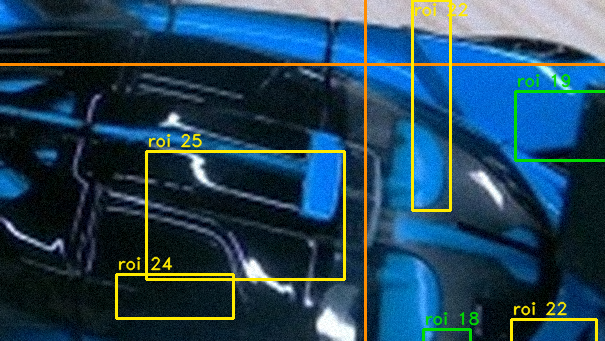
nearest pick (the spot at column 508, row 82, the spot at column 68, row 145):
the spot at column 68, row 145
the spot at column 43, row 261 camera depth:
9 cm
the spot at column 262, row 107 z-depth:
10 cm
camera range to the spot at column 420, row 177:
11 cm
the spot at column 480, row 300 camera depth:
10 cm
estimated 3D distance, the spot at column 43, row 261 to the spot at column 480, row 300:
5 cm
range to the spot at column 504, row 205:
11 cm
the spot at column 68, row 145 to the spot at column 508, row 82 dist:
6 cm
